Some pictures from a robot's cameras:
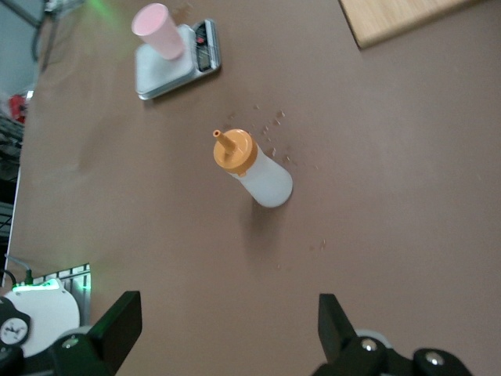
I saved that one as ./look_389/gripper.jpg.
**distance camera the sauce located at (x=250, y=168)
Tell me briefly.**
Estimated at 36.4 cm.

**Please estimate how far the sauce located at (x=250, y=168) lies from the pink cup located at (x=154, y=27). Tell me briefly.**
40.0 cm or so.

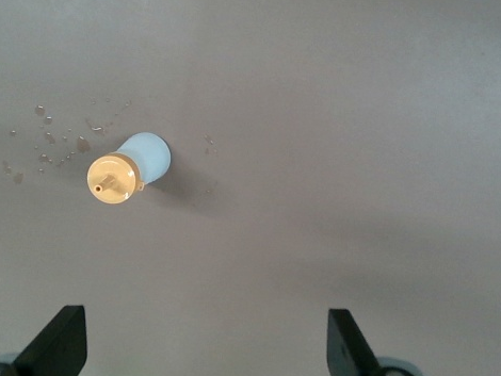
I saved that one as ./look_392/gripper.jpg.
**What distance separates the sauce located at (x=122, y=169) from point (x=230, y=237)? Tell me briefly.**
23.9 cm or so.

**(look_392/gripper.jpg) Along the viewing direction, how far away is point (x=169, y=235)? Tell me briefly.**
Somewhere near 62.2 cm.

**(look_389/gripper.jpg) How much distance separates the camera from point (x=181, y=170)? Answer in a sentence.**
The camera is 59.9 cm from point (x=181, y=170).

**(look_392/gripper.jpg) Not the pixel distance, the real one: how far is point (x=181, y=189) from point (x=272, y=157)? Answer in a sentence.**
That's roughly 14.1 cm.

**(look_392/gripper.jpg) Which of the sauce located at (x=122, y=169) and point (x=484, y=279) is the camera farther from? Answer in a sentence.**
I think point (x=484, y=279).

